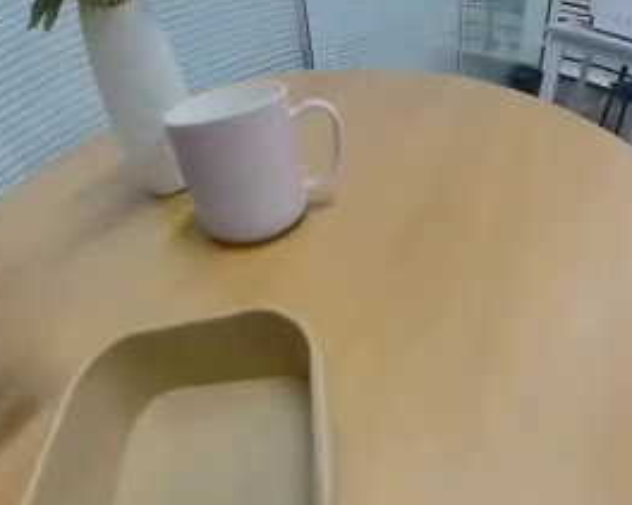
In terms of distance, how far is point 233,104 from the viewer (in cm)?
27.2

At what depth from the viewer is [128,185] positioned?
1.360ft

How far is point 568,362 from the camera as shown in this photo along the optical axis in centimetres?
15.9

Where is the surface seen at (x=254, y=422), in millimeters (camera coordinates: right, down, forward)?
(-25, 66, 129)

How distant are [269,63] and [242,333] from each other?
3.575 feet

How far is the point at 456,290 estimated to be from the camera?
0.209 meters

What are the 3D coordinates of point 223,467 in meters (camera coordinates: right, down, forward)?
(-0.036, 0.081, 0.119)

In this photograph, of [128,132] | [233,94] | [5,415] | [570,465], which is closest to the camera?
[570,465]

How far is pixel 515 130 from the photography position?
39.4 cm

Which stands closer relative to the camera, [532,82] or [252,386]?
[252,386]

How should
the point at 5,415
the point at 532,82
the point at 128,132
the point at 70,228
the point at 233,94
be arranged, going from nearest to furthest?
the point at 5,415 → the point at 233,94 → the point at 128,132 → the point at 70,228 → the point at 532,82

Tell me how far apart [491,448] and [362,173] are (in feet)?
0.853

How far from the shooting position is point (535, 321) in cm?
18.3

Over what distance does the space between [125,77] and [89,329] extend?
217 mm

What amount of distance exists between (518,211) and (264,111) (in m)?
0.199

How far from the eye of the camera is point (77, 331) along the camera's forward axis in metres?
0.231

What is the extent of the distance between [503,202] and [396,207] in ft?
0.288

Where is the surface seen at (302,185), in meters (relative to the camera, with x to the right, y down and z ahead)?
(-0.010, -0.051, 0.277)

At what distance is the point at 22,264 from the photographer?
1.089ft

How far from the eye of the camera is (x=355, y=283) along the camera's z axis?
0.224 meters

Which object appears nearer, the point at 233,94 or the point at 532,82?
the point at 233,94

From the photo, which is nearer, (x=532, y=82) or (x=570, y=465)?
(x=570, y=465)

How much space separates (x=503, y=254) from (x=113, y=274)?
0.971 feet
